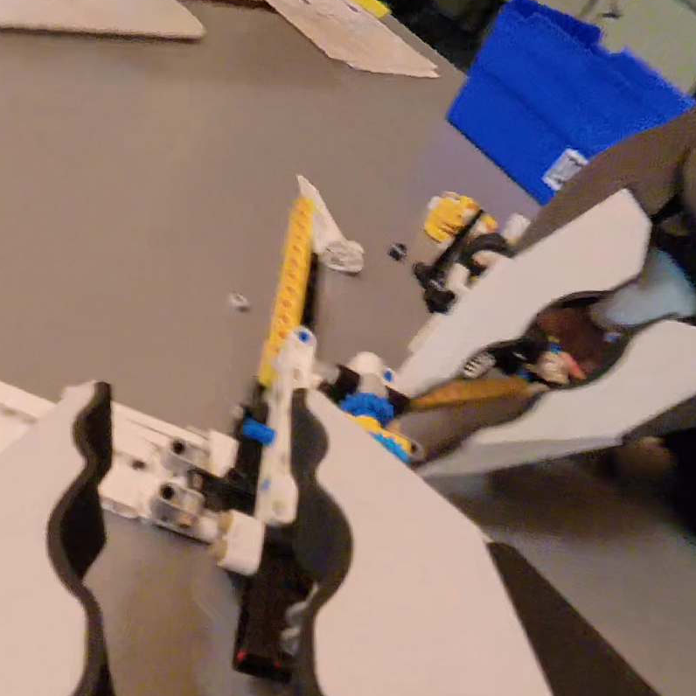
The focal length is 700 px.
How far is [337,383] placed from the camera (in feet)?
0.72

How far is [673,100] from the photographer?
804 mm

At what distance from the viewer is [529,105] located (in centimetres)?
66.5

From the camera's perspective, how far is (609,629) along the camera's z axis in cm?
29.0

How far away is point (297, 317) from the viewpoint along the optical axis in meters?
0.27

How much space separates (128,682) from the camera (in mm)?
157
